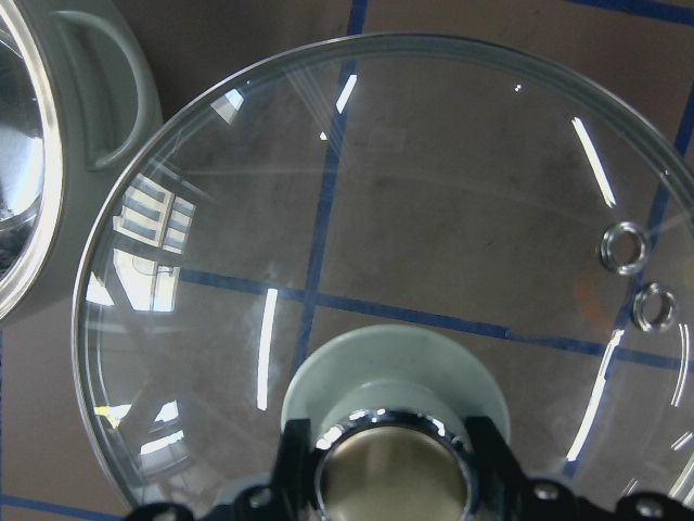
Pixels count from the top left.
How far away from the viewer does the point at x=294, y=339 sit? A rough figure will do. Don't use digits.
Thirty-four centimetres.
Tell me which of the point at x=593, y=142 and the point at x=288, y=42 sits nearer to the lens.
The point at x=593, y=142.
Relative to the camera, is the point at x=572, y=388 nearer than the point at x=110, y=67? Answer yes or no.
No.
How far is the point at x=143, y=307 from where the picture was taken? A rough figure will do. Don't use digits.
Twenty-one centimetres.
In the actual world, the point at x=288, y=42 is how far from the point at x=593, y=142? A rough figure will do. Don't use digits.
Twenty-two centimetres.
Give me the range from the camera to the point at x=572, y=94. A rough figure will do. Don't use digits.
Nineteen centimetres.
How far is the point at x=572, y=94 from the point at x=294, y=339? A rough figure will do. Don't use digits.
Twenty-two centimetres.
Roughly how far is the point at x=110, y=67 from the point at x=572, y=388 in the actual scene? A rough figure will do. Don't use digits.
Thirty-five centimetres.
